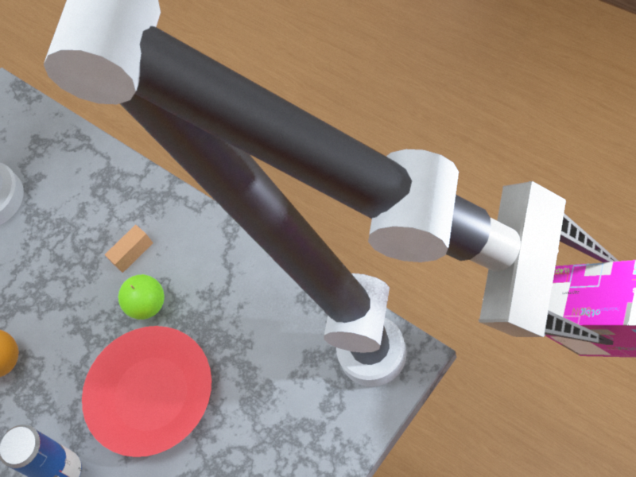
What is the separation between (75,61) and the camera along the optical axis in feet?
2.21

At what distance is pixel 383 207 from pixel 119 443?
0.64m

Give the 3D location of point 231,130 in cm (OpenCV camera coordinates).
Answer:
(-6.6, -8.3, 72.8)

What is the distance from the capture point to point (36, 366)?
4.387ft

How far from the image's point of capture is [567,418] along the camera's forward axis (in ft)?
6.73

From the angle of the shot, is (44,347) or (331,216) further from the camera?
(331,216)

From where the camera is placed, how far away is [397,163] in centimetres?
79.1

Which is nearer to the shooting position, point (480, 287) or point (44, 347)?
point (44, 347)

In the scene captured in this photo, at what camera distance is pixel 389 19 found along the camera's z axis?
2.63 metres

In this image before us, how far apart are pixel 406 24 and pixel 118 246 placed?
148.2 cm

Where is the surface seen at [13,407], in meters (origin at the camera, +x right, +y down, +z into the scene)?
(-0.422, 0.234, 1.316)

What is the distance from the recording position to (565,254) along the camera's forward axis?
7.286 ft

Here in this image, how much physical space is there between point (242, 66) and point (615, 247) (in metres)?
1.13

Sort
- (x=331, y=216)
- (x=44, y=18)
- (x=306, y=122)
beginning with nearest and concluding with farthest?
(x=306, y=122) < (x=331, y=216) < (x=44, y=18)

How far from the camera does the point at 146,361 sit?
51.37 inches

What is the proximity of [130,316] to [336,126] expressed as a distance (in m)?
1.30

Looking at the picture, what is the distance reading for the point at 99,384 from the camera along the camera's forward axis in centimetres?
129.1
